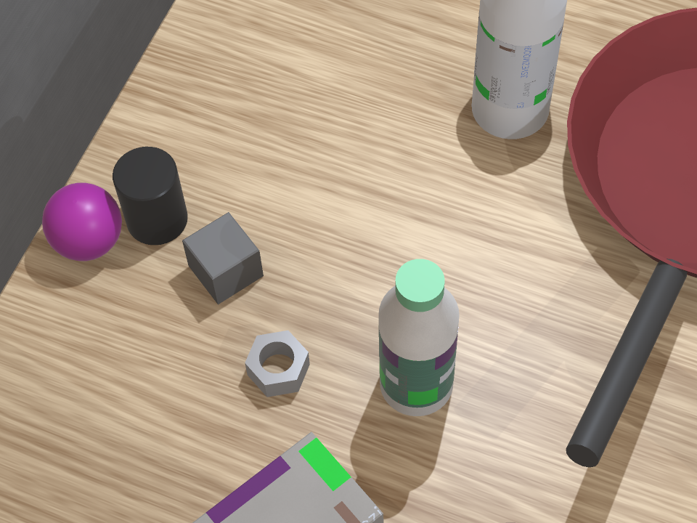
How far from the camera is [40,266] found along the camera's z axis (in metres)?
1.072

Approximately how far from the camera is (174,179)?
1.030 metres

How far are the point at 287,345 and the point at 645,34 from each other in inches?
14.49

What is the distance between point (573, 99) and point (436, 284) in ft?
0.846

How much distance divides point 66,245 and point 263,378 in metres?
0.172

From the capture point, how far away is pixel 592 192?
1.047 metres

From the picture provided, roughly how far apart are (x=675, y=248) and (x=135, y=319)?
0.394 m

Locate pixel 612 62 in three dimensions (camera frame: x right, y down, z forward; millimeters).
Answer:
(200, -150, 1107)

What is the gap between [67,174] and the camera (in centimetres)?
133.1

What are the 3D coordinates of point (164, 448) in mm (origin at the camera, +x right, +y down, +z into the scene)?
(-126, 128, 999)

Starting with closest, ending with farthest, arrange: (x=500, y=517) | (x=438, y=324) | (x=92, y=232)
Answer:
1. (x=438, y=324)
2. (x=500, y=517)
3. (x=92, y=232)

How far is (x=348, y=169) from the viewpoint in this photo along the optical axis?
43.56 inches

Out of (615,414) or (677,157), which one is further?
(677,157)

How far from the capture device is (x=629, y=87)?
3.695ft

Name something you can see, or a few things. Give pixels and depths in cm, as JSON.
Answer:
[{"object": "cube", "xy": [223, 258], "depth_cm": 102.6}, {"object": "nut", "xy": [272, 348], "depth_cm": 102.2}]

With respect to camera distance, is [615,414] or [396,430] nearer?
[615,414]

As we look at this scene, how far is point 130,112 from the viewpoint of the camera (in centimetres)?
113.7

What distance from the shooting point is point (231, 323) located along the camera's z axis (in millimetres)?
1045
